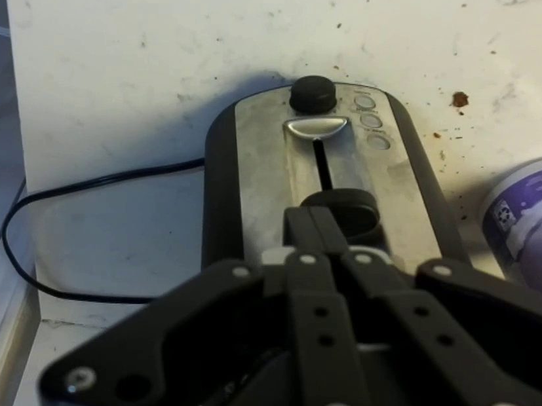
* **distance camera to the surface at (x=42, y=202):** 410 mm
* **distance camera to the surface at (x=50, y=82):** 328 mm
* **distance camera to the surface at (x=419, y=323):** 97 mm
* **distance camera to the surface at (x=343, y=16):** 311 mm
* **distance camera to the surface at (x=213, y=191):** 283 mm
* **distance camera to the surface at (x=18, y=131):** 776 mm
